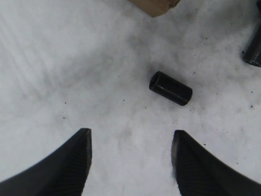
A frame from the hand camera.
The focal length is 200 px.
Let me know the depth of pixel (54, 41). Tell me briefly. Pixel (54, 41) has a depth from the camera of 15.6 cm.
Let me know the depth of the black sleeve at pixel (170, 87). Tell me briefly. The black sleeve at pixel (170, 87) has a depth from the camera of 16.1 cm.
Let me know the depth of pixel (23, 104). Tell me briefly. Pixel (23, 104) has a depth from the camera of 16.5 cm.
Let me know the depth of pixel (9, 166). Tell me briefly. Pixel (9, 166) has a depth from the camera of 17.6 cm.
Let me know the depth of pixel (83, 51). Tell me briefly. Pixel (83, 51) has a depth from the camera of 16.0 cm.
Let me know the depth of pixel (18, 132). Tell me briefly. Pixel (18, 132) has a depth from the camera of 17.0 cm.
